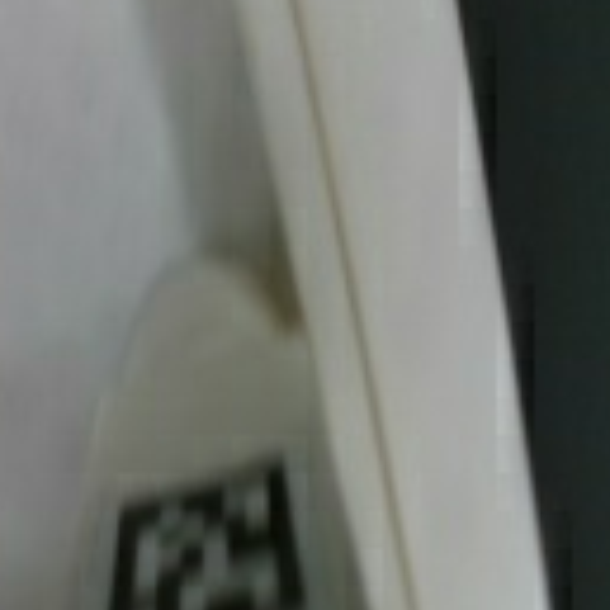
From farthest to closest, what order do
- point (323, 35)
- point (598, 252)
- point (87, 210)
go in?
1. point (598, 252)
2. point (87, 210)
3. point (323, 35)

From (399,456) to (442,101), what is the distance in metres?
0.033

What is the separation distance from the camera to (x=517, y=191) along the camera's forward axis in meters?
0.152

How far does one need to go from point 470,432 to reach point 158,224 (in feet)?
0.196

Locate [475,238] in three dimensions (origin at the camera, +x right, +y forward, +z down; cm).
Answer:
(2.7, 12.1, -0.6)

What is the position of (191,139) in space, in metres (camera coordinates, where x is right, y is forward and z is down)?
(-0.021, 0.137, -0.017)

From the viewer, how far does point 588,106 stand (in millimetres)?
151

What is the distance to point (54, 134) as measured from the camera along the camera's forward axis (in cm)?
13.3

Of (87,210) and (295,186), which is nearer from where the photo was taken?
(295,186)

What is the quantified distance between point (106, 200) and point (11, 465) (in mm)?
35

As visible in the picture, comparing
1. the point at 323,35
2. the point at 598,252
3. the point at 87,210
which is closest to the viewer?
the point at 323,35

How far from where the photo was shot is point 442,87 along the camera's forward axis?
0.381 feet

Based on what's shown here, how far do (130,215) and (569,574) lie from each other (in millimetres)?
104

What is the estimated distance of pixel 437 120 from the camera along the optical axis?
4.60 inches

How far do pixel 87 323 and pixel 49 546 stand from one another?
0.089 ft

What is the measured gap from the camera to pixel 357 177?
117mm

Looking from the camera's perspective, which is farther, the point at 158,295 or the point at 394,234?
the point at 158,295

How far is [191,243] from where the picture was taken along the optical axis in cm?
14.0

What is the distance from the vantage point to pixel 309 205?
116 mm

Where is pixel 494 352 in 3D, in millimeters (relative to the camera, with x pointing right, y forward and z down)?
(31, 125, 4)

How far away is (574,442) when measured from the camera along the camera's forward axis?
0.162 metres

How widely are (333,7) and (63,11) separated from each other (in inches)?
1.98

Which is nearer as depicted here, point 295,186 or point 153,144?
point 295,186
